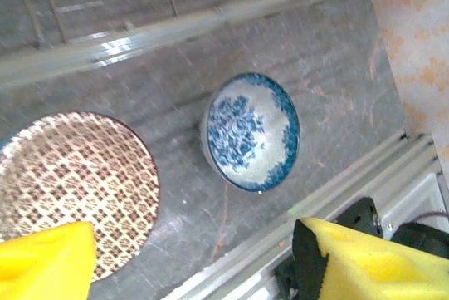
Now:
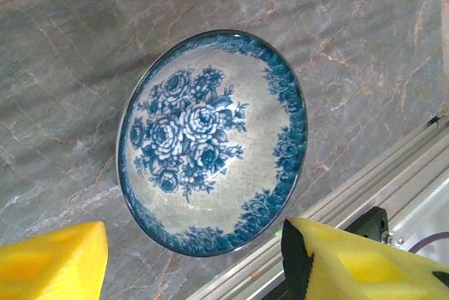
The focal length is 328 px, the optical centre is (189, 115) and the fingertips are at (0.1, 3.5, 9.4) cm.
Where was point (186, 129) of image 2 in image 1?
[230, 132]
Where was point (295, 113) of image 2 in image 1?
[291, 116]
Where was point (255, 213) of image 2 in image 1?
[275, 174]
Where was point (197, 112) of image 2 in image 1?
[235, 122]
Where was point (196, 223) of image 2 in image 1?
[242, 180]
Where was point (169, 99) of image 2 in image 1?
[220, 114]
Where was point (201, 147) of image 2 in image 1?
[239, 143]
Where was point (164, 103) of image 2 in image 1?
[217, 116]
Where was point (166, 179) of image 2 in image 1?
[222, 160]
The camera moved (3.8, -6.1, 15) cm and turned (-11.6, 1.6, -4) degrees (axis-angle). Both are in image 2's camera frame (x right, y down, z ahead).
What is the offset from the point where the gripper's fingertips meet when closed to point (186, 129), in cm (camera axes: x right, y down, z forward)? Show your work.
Match in image 1: (230, 132)
Lens distortion: small
Corrected for the turn = (230, 132) rotated by (11.6, -1.6, 4) degrees = (222, 68)
Disparity in y = 68 - 129 = -61 px
Pixels from centre = 68 - 115 = -47 px
Depth = (focal length * move down - pixels from centre * move ahead) / disparity = (328 * (-6.1) - (-47) * 15) / (-61) = (-2000.8 - (-705)) / (-61) = -1295.8 / (-61) = 21.2 cm
Right of the camera = (x - centre x) * depth / focal length = (186 - 189) * 21.2 / 328 = -0.2 cm
Down from the camera = (y - centre y) * depth / focal length = (129 - 115) * 21.2 / 328 = 0.9 cm
From the fingertips = (right, down, depth) - fingertips = (-0.2, 0.9, 21.2) - (0.1, 3.5, 9.4) = (-0.3, -2.6, 11.8) cm
Between the fingers? no
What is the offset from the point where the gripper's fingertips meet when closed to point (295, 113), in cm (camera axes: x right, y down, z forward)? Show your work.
Match in image 1: (291, 116)
Lens distortion: small
Corrected for the turn = (291, 116) rotated by (11.6, -1.6, 4) degrees = (285, 56)
Disparity in y = 56 - 113 = -57 px
Pixels from centre = 56 - 115 = -59 px
Depth = (focal length * move down - pixels from centre * move ahead) / disparity = (328 * (-6.1) - (-59) * 15) / (-57) = (-2000.8 - (-885)) / (-57) = -1115.8 / (-57) = 19.6 cm
Right of the camera = (x - centre x) * depth / focal length = (295 - 189) * 19.6 / 328 = 6.3 cm
Down from the camera = (y - centre y) * depth / focal length = (113 - 115) * 19.6 / 328 = -0.1 cm
From the fingertips = (right, down, depth) - fingertips = (6.3, -0.1, 19.6) - (0.1, 3.5, 9.4) = (6.2, -3.6, 10.2) cm
Between the fingers? no
